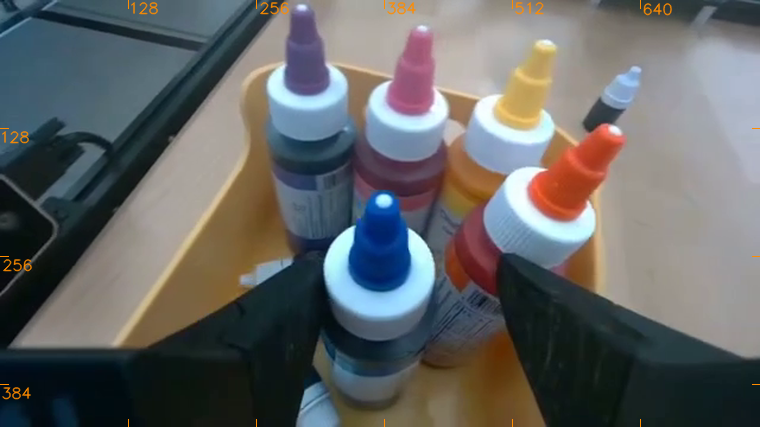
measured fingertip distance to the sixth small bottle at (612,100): 22.4 cm
